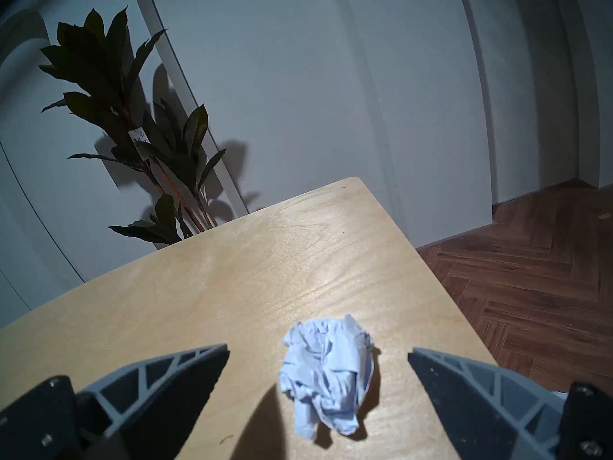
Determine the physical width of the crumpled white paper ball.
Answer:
3.9 cm
